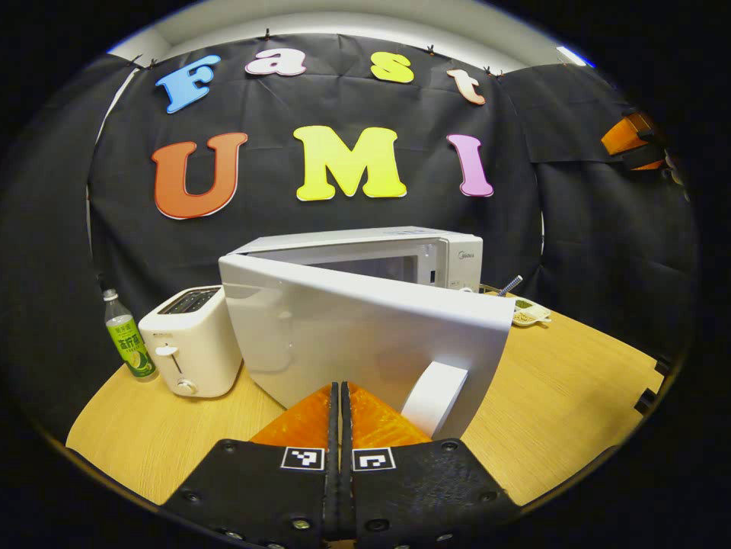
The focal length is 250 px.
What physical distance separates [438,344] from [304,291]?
4.02 inches

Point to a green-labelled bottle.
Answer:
[124,348]

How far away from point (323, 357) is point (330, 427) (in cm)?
9.3

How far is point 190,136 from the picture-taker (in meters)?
0.493

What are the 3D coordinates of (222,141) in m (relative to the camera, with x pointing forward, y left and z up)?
(0.542, 0.423, 0.466)

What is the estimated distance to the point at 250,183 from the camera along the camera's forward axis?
1.984ft

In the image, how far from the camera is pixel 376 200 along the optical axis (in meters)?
0.748

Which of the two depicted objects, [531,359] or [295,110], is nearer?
[531,359]

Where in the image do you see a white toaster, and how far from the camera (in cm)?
[191,343], 26.4 cm

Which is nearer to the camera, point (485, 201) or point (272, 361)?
point (272, 361)

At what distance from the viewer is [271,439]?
2.90 inches

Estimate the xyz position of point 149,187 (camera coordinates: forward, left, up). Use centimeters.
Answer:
(46.6, 63.9, 30.6)

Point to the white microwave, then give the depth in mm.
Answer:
(395, 247), 369 mm

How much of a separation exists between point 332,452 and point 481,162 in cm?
105.8

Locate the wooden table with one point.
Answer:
[563, 396]

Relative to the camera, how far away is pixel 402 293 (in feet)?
0.448

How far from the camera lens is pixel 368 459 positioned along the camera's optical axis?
0.061 metres

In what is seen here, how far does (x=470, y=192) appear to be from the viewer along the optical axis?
0.805 meters

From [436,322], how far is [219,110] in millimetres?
896

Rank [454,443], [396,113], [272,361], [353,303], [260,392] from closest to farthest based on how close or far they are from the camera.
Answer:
[454,443] < [353,303] < [272,361] < [260,392] < [396,113]

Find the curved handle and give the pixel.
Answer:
[433,396]

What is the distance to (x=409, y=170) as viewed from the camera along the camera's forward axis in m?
0.761
